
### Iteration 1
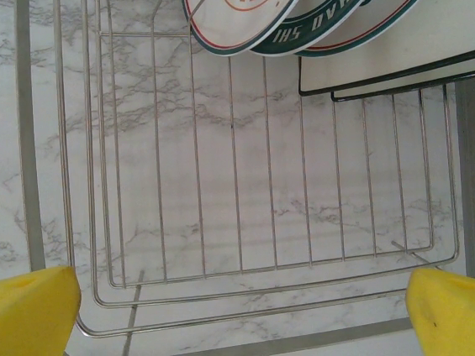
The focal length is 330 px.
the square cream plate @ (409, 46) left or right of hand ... right

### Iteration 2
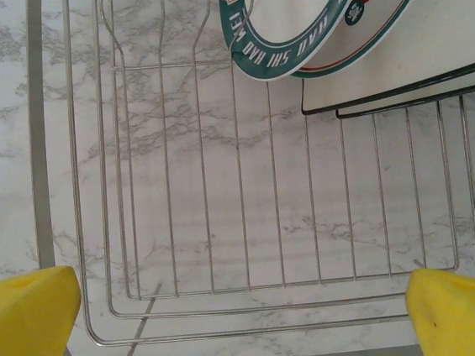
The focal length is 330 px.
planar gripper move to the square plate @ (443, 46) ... right by 11.0 centimetres, up by 5.2 centimetres
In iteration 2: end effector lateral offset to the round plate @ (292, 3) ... right by 3.3 centimetres

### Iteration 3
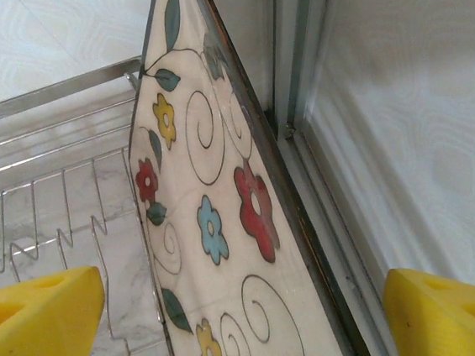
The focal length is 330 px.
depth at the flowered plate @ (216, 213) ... 15.8 centimetres
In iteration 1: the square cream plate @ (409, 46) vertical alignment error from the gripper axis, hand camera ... up by 4.8 centimetres
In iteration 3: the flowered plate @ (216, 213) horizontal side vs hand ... left
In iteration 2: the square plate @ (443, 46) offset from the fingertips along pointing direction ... 12.2 centimetres
